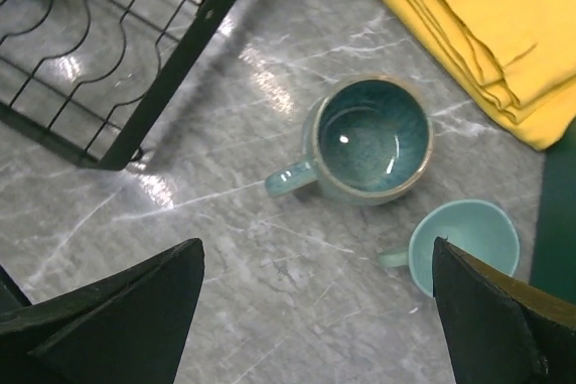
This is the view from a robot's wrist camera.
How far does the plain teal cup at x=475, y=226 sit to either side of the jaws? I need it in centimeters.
Maybe 13.6 centimeters to the right.
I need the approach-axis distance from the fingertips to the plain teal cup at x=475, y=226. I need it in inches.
That'd be 5.1 inches.
